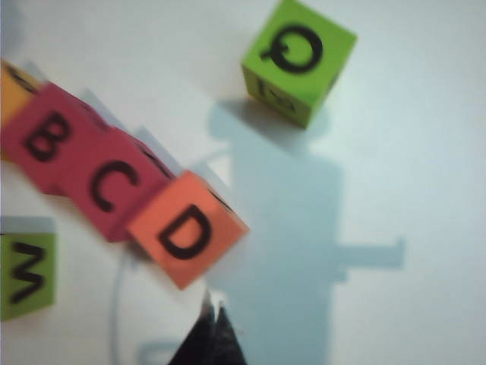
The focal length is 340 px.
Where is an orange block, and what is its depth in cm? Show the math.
Position in the image: (186, 227)
Edges: (153, 258), (218, 198)
Size in the image = √((218 − 153)² + (258 − 198)²) = 88 px
Real size ≈ 5.3 cm
Depth = focal length × real size / size in the image = 340 × 5.3 / 88 = 20.5 cm
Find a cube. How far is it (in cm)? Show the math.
Position in the image: (292, 64)
Edges: (269, 104), (321, 15)
Size in the image = √((321 − 269)² + (104 − 15)²) = 103 px
Real size ≈ 6.4 cm
Depth = focal length × real size / size in the image = 340 × 6.4 / 103 = 21.1 cm
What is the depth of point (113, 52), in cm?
27.1
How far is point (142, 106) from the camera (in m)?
0.266
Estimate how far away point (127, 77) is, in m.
0.269
